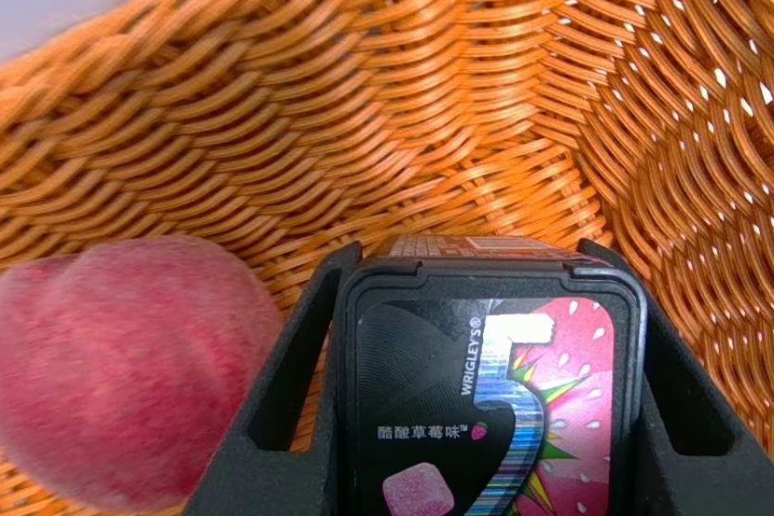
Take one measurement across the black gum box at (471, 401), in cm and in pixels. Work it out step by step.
True size ≈ 3.9 cm
Endpoints: (340, 394), (638, 411)
Size in pixels = √((638 − 340)² + (411 − 394)²) = 298 px
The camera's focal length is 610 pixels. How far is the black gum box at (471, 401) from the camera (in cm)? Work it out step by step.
Depth = focal length × true size / size in pixels = 610 × 3.9 / 298 = 8.0 cm
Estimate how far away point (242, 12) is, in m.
0.130
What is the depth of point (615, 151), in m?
0.178
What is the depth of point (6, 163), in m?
0.142
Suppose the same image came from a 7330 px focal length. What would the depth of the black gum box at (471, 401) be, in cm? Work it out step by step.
Depth = focal length × true size / size in pixels = 7330 × 3.9 / 298 = 95.9 cm
